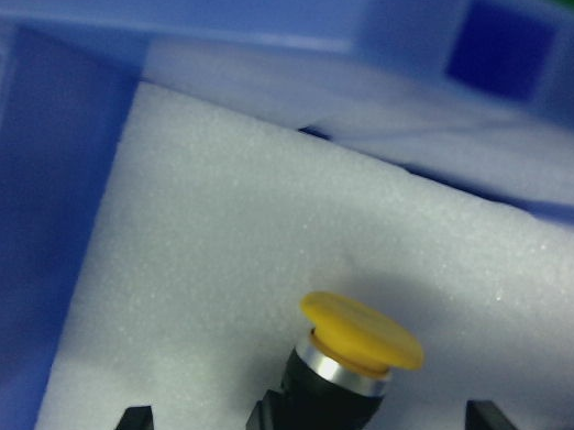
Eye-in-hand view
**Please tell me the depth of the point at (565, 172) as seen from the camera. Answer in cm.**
Approx. 8.8 cm

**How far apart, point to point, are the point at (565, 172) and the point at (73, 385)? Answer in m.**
Approx. 0.151 m

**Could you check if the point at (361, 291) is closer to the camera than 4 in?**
No

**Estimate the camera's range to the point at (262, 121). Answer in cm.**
Approx. 15.4 cm

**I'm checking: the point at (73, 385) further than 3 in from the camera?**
Yes

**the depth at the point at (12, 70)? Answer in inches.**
Approx. 4.4 in

